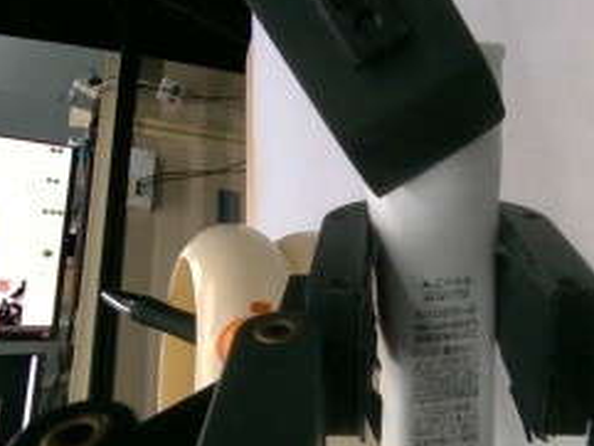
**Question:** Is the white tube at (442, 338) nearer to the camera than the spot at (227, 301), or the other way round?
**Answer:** white tube at (442, 338)

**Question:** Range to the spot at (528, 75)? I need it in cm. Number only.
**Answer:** 18.1

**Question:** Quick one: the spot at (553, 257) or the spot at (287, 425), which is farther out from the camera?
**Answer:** spot at (553, 257)

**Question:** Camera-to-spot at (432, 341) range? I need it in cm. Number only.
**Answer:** 8.9

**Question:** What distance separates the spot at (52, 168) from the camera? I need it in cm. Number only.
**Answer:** 184.5

